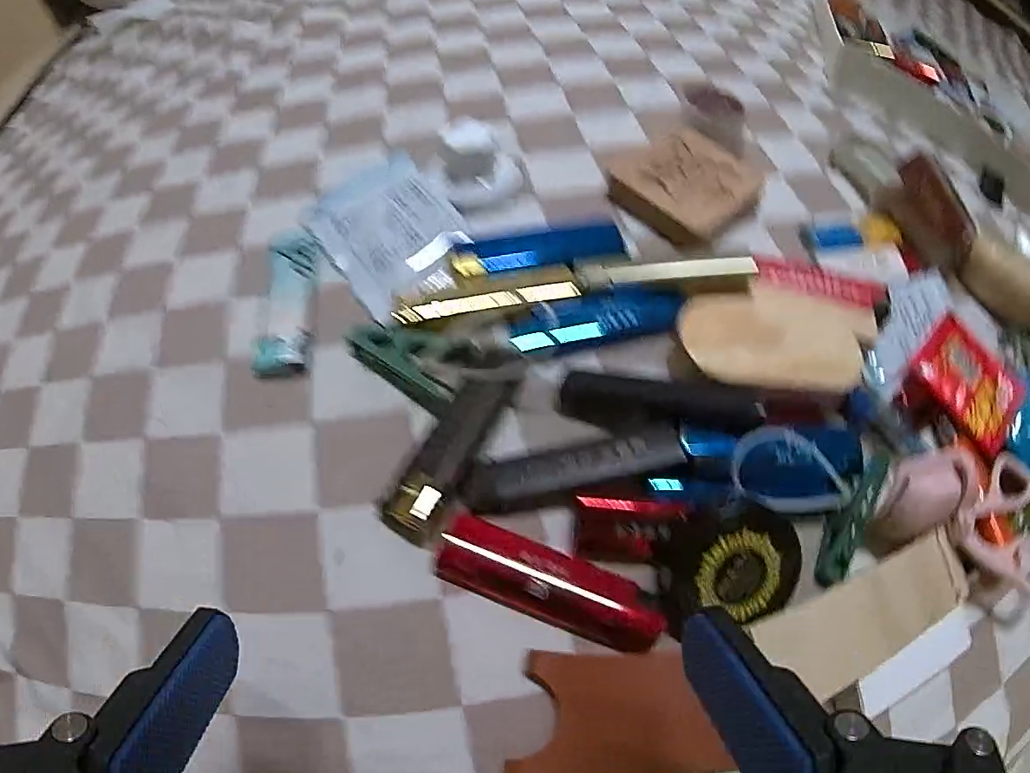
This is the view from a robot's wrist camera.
How wide must the gripper open to fit around the red bar?
A) 8 millimetres
B) 14 millimetres
C) 41 millimetres
D) 24 millimetres
D

Need depth of the red bar from the camera.
A) 275 millimetres
B) 169 millimetres
B

